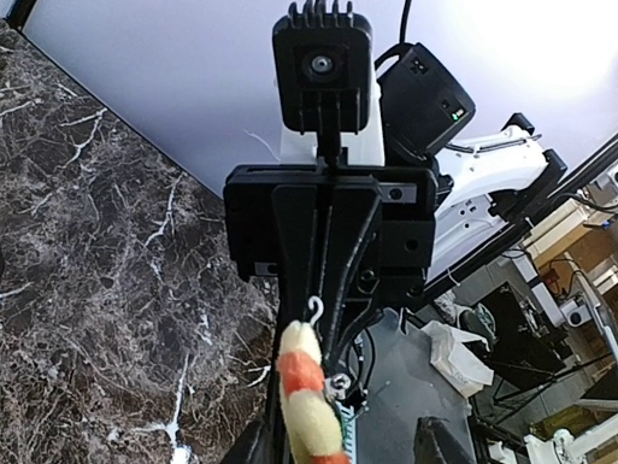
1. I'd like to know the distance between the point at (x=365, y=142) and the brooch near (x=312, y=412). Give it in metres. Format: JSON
{"estimate_m": 0.135}
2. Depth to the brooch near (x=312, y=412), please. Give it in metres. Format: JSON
{"estimate_m": 0.094}
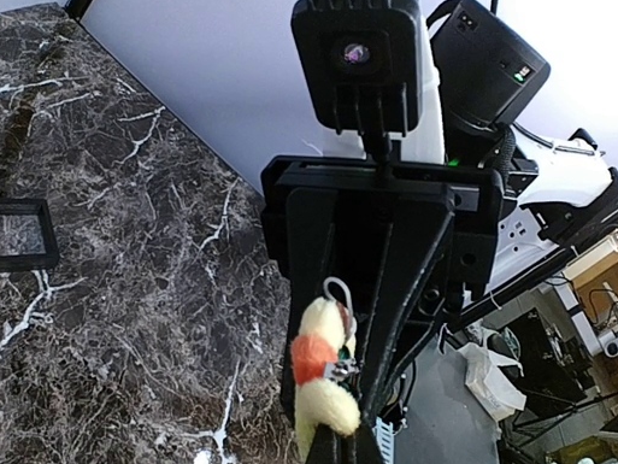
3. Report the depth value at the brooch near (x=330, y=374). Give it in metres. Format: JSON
{"estimate_m": 0.095}
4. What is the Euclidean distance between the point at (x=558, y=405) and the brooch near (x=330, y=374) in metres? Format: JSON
{"estimate_m": 3.578}
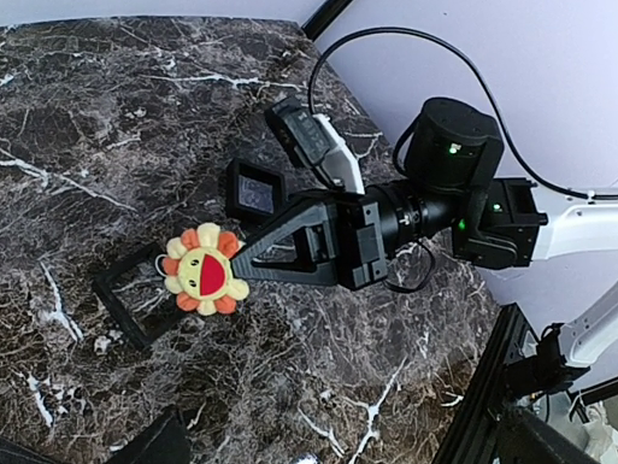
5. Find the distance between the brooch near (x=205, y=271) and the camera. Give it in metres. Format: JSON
{"estimate_m": 0.284}
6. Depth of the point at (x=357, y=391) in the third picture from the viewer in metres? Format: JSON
{"estimate_m": 0.428}
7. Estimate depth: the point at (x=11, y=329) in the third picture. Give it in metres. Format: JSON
{"estimate_m": 0.250}
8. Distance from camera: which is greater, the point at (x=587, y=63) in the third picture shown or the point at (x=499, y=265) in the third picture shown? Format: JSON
{"estimate": "point at (x=587, y=63) in the third picture shown"}
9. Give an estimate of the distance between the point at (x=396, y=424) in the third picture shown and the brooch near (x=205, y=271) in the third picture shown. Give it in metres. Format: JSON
{"estimate_m": 0.302}
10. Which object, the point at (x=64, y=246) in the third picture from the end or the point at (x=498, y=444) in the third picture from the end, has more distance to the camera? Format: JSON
{"estimate": "point at (x=498, y=444) in the third picture from the end"}
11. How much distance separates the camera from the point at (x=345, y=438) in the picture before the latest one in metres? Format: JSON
{"estimate_m": 0.083}
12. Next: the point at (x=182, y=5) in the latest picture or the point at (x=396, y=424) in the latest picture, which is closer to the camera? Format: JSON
{"estimate": "point at (x=396, y=424) in the latest picture"}
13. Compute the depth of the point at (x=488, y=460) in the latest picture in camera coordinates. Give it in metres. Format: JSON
{"estimate_m": 0.495}
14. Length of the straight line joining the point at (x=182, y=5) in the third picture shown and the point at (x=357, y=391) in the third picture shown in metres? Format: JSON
{"estimate_m": 0.572}
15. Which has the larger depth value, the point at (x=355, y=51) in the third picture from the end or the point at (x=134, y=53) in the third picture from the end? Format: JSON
{"estimate": "point at (x=134, y=53) in the third picture from the end"}
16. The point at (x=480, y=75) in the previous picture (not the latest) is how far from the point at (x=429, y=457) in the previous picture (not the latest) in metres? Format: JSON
{"estimate_m": 0.614}
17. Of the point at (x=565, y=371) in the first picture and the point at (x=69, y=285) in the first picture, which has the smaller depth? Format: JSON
{"estimate": "point at (x=69, y=285) in the first picture"}
